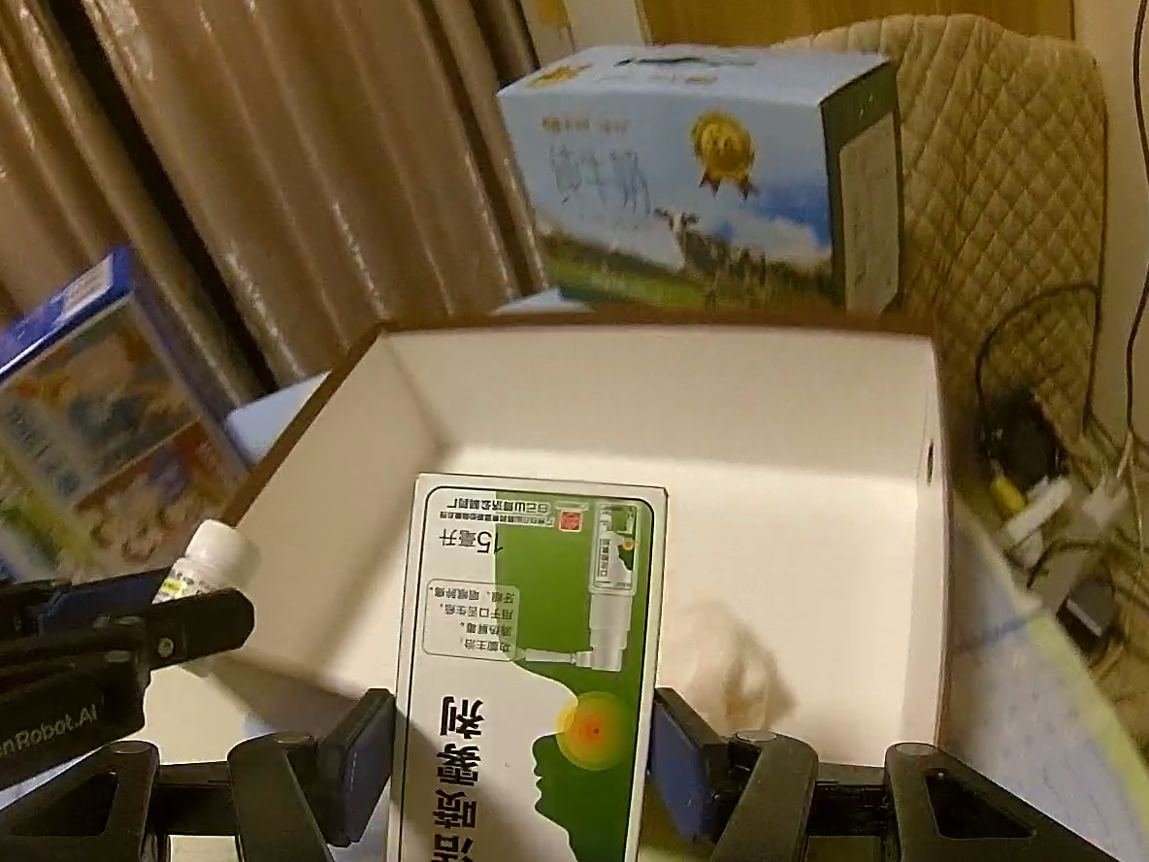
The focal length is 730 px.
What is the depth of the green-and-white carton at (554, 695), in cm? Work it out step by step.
True size ≈ 4.8 cm
Opposite edges: (398, 685), (652, 702)
Size in pixels = √((652 - 398)² + (702 - 685)²) = 255 px
Distance = focal length × true size / size in pixels = 730 × 4.8 / 255 = 13.7 cm
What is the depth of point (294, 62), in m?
1.138
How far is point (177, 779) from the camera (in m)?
0.085
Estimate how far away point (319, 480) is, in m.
0.430
